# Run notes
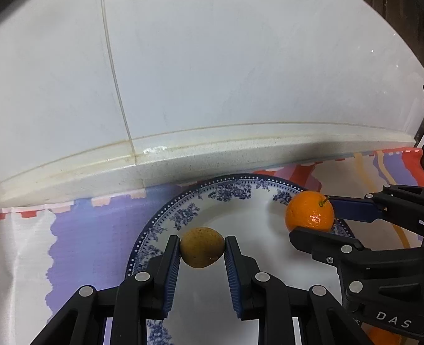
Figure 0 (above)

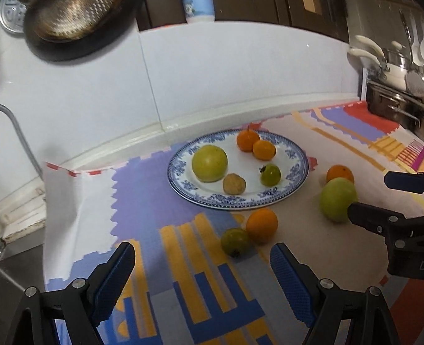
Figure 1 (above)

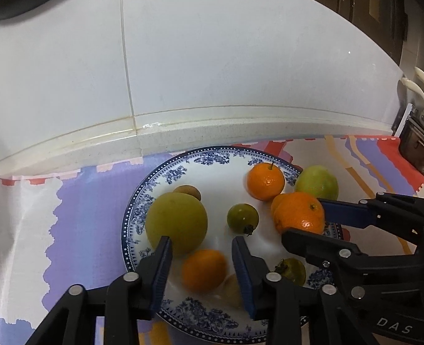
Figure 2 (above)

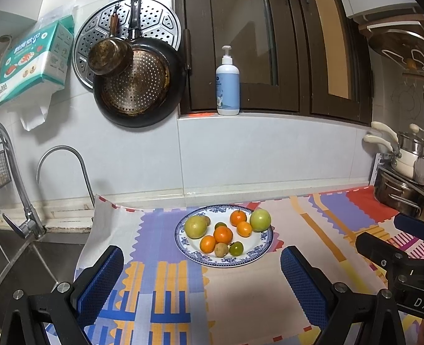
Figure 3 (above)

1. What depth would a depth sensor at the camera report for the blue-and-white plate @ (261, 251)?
Approximately 0.339 m.
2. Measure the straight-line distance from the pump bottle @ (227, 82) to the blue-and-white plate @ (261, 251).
Approximately 0.389 m.
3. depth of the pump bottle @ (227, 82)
Approximately 0.435 m.
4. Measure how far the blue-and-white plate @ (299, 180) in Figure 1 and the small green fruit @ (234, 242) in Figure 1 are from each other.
Approximately 0.129 m.
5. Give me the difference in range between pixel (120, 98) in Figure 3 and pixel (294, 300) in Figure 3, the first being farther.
Approximately 0.134 m.
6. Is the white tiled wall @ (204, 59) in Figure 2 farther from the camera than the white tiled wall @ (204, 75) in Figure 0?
Yep.
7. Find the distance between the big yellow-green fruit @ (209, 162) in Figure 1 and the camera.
Approximately 0.250 m.
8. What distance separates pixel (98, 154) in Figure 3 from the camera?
Approximately 0.447 m.
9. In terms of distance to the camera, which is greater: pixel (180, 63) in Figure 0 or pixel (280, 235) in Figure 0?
Pixel (280, 235) in Figure 0.
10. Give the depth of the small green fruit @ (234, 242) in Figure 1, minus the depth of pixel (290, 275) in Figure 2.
0.043 m.
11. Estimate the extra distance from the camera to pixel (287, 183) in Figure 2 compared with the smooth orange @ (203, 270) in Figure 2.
Approximately 0.099 m.
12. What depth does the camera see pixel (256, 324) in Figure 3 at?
Approximately 0.206 m.
